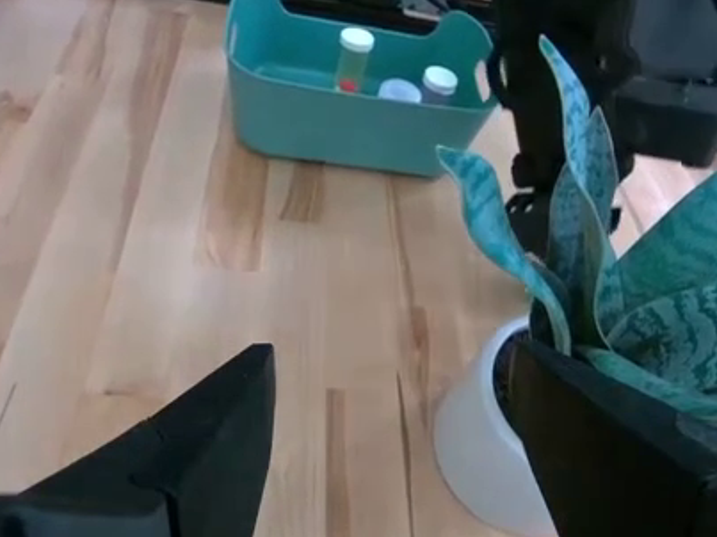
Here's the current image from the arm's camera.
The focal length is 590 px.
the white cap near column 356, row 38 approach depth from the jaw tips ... 15.8 inches
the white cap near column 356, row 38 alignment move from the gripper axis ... 0.3 inches to the left, 2.7 inches up
